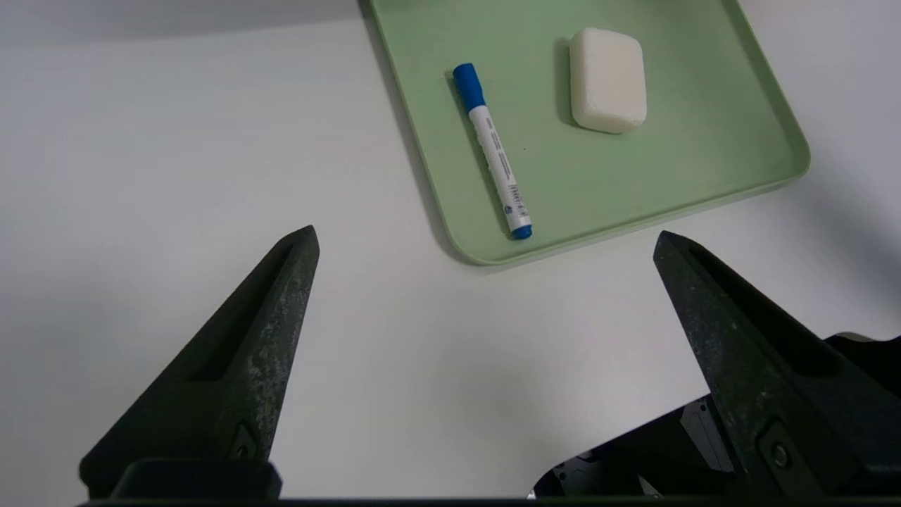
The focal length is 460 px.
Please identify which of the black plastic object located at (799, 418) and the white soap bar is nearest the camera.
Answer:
Closer: the black plastic object
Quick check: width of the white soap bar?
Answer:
Around 63 mm across.
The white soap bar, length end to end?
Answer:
88 mm end to end.
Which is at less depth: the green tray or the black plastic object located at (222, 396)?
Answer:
It's the black plastic object.
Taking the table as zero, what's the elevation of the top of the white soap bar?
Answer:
Its top is 29 mm up.
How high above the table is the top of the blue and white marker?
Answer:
Its top is 18 mm up.
